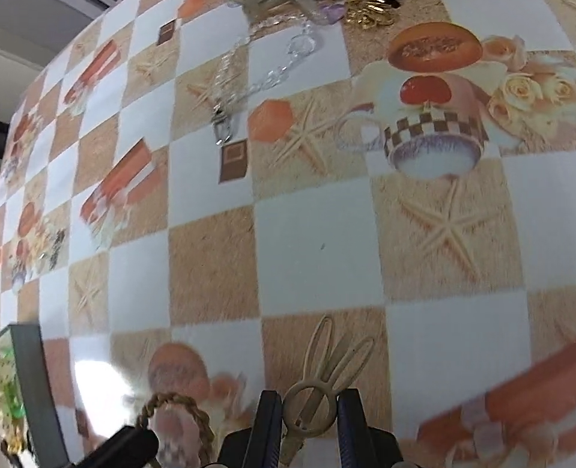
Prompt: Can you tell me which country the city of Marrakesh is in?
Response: Marrakesh is in Morocco.

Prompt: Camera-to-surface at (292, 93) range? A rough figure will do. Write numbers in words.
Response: twenty-one centimetres

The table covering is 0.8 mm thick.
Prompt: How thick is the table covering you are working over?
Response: 0.8 mm

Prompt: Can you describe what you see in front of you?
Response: A dark gripper is over a tan and white checkered table covering printed with cups and starfish, with a few jewelry-like items lying on it.

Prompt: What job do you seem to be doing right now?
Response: You seem to be picking up or moving small jewelry-like items on a table.

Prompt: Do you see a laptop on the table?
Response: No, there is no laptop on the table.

